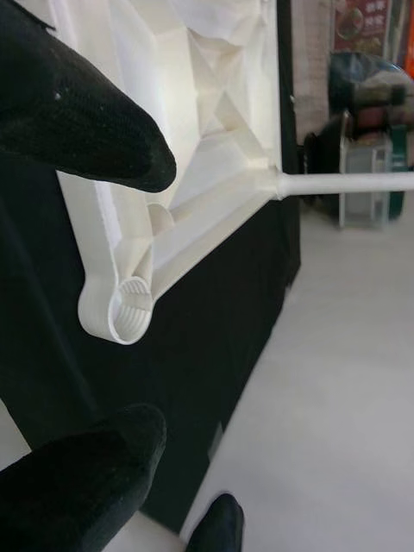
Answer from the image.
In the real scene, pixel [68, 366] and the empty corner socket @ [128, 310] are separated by 63 millimetres, point to point.
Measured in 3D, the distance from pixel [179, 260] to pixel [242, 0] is 375 millimetres.
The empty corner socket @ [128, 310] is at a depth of 292 millimetres.
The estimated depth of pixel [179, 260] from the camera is 362 millimetres.
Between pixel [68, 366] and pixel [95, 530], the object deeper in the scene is pixel [68, 366].
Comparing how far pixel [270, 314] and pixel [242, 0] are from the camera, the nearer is pixel [242, 0].
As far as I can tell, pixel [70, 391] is 284 millimetres from the camera.
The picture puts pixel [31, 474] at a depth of 74 millimetres.
